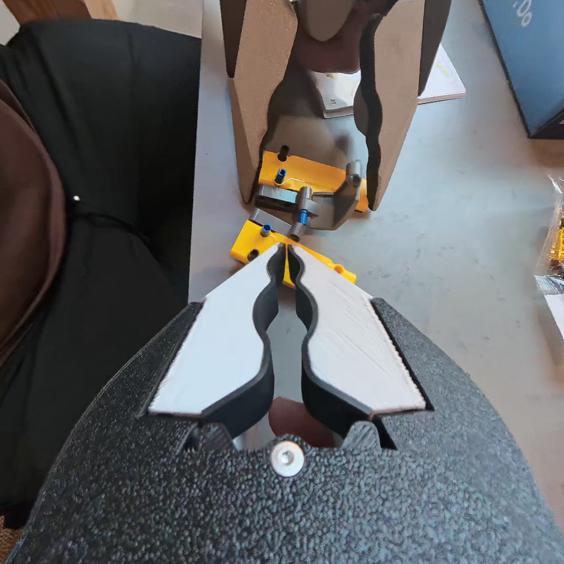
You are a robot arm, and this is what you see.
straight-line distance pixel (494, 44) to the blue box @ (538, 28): 4.5cm
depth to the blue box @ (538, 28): 20.8cm
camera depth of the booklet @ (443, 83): 22.7cm
